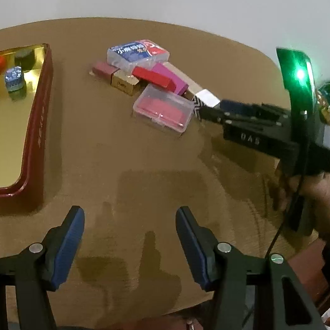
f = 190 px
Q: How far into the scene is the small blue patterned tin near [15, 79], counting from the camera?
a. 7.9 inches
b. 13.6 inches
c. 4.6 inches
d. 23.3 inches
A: a
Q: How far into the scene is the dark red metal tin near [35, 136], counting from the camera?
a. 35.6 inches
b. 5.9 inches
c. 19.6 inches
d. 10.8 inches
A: b
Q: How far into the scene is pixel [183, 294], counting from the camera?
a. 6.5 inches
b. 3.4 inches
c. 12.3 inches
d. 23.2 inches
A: a
